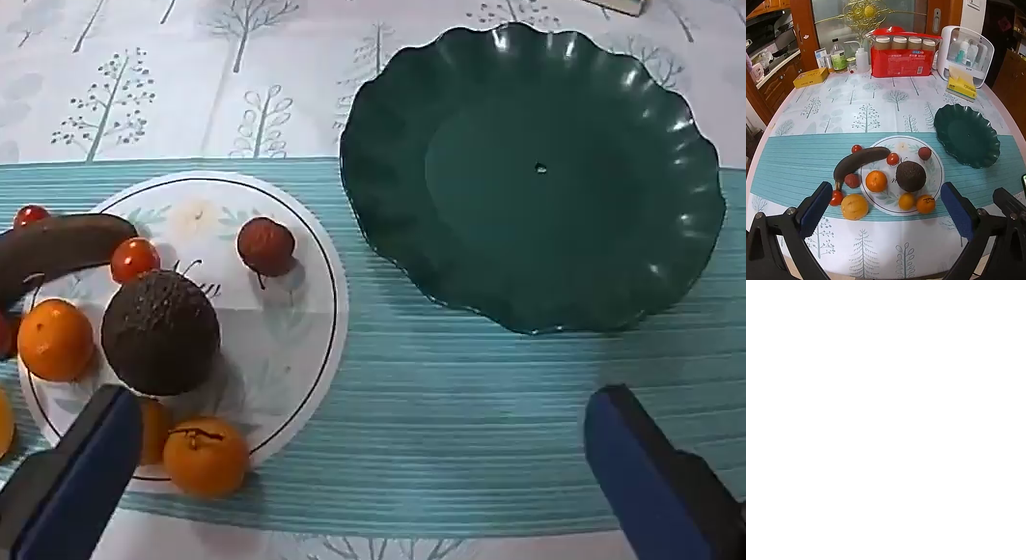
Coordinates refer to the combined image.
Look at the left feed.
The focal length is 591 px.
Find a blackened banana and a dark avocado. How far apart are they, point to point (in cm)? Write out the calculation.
Blackened banana: at (23, 260), depth: about 30.9 cm
Dark avocado: at (159, 334), depth: about 25.5 cm
Offset in the image plane: about 11.3 cm
Depth offset = 30.9 - 25.5 = 5.4 cm
Distance = sqrt(offset in the image plane^2 + depth offset^2) = sqrt(11.3^2 + 5.4^2) = 12.5 cm
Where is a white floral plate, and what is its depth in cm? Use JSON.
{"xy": [308, 322], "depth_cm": 31.2}
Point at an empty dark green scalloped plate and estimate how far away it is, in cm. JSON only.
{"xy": [536, 178], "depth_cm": 35.0}
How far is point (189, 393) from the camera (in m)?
0.29
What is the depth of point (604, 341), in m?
0.29
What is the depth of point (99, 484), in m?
0.09
